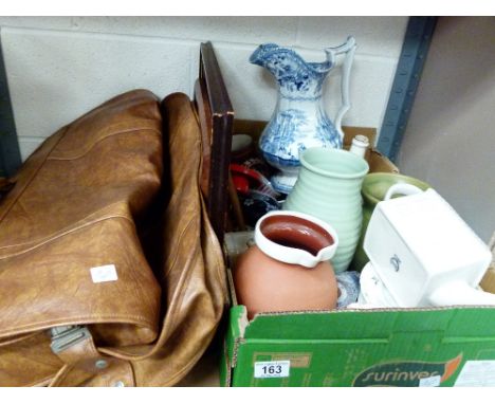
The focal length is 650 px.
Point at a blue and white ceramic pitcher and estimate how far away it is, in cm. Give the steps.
Position in the image: (300, 108)
Edges: (285, 193), (325, 49)
Size in pixels = sqrt((325 - 285)^2 + (193 - 49)^2) = 149 px
Physical size ≈ 27.2 cm
Distance = focal length * physical size / size in pixels = 650 * 27.2 / 149 = 118.7 cm
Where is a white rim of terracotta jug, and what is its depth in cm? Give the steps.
Position in the image: (290, 251)
Edges: (255, 236), (336, 249)
Size in pixels = sqrt((336 - 255)^2 + (249 - 236)^2) = 82 px
Physical size ≈ 11.7 cm
Distance = focal length * physical size / size in pixels = 650 * 11.7 / 82 = 92.7 cm
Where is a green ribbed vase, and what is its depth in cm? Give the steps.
Position in the image: (332, 196)
Edges: (318, 147), (348, 265)
Size in pixels = sqrt((348 - 318)^2 + (265 - 147)^2) = 122 px
Physical size ≈ 19.4 cm
Distance = focal length * physical size / size in pixels = 650 * 19.4 / 122 = 103.4 cm
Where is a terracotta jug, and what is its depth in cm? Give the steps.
Position in the image: (288, 265)
Edges: (248, 316), (325, 222)
Size in pixels = sqrt((325 - 248)^2 + (316 - 222)^2) = 122 px
Physical size ≈ 17.6 cm
Distance = focal length * physical size / size in pixels = 650 * 17.6 / 122 = 93.8 cm
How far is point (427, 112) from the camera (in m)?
1.306
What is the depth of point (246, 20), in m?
1.243
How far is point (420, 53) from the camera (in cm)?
130.5
